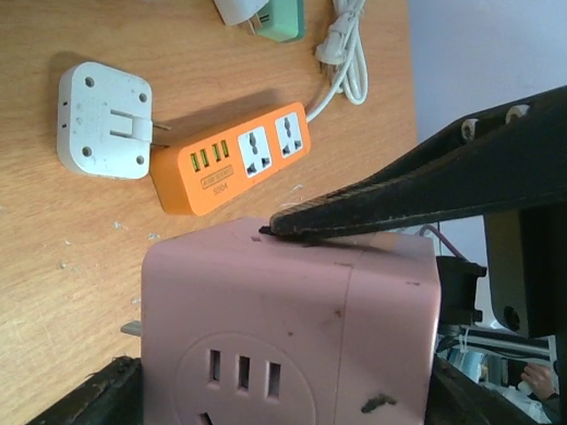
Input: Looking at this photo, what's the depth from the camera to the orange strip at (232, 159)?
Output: 12.5 in
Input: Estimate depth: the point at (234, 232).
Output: 4.0 in
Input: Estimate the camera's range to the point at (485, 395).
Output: 2.8 in
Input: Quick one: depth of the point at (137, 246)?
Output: 11.4 in
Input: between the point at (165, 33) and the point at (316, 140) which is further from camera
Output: The point at (316, 140)
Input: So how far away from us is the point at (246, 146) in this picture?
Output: 13.0 in
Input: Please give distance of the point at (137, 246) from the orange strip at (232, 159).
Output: 3.6 in
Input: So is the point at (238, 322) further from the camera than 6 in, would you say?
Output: No
